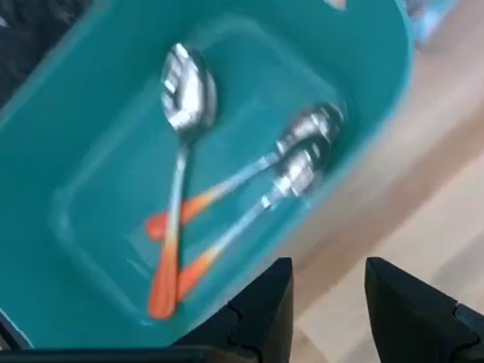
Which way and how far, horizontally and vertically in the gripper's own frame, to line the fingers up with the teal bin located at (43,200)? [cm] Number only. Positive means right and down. (-20.5, 3.4)
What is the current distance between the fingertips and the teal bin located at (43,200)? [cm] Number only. 27.0
